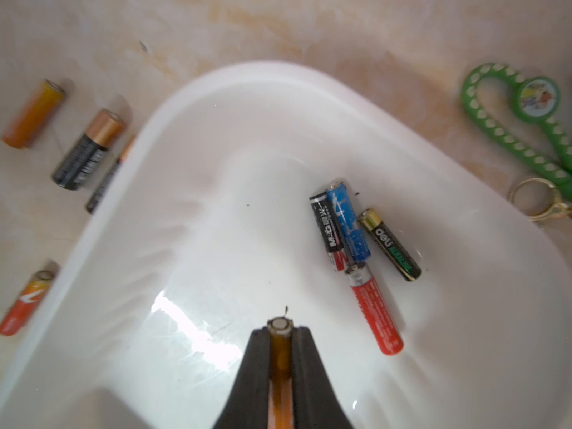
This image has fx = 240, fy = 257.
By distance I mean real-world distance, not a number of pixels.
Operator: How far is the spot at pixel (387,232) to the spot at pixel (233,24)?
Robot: 13.9 centimetres.
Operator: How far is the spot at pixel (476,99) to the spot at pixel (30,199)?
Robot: 26.9 centimetres.
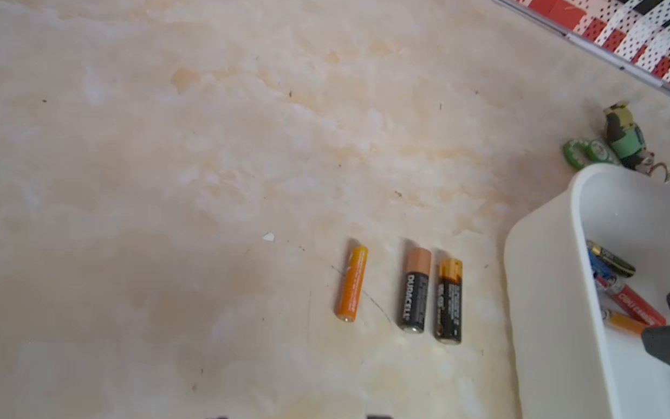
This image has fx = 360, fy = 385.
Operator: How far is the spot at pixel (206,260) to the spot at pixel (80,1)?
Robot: 18.1 centimetres.
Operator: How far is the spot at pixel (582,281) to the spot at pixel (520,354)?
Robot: 6.2 centimetres.
